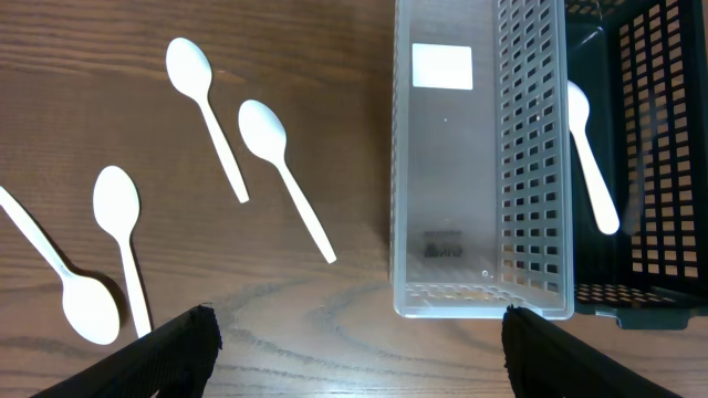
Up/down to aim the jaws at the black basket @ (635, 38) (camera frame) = up
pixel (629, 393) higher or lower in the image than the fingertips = lower
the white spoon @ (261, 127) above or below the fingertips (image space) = above
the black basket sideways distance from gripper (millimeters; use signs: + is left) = -265
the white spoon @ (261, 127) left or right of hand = left
